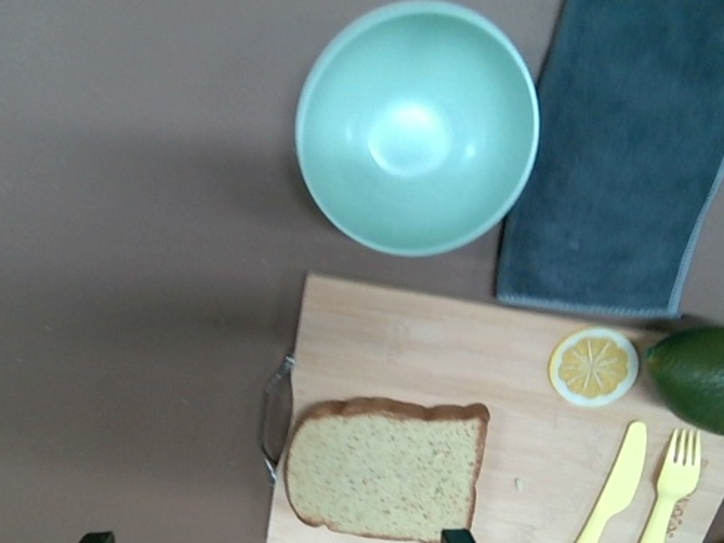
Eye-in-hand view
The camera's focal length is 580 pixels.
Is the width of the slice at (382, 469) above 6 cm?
yes
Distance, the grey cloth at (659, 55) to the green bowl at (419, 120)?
My estimate is 14.3 cm.
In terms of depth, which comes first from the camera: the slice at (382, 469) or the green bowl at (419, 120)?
The green bowl sits closer.
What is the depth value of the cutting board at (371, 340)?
Depth: 40.5 cm.
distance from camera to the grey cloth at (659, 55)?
About 33.5 cm from the camera.
